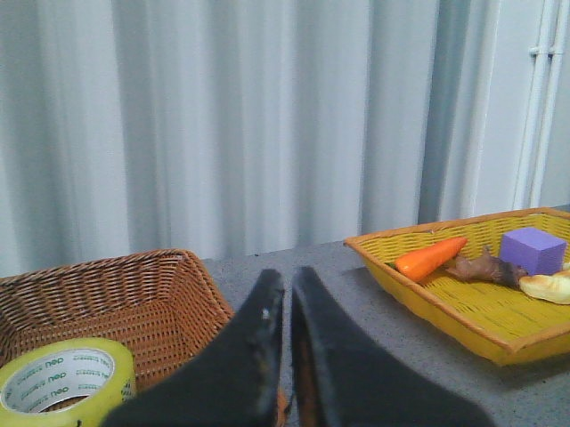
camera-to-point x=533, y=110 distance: 91.3 centimetres
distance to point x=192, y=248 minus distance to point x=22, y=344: 28.1 centimetres
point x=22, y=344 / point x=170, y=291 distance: 16.4 centimetres
